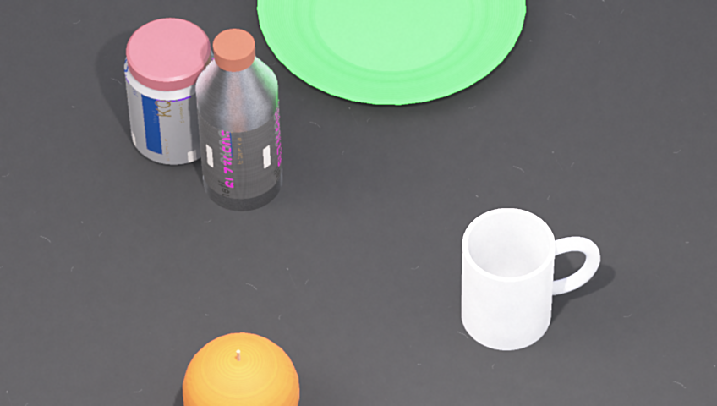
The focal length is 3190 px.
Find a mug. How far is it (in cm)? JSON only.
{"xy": [515, 277], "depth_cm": 236.5}
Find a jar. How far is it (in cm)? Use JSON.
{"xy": [166, 89], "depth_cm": 237.2}
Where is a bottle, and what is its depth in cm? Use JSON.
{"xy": [238, 125], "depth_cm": 233.7}
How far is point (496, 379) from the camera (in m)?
2.316
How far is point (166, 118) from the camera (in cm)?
239.5
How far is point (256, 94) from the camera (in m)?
2.328
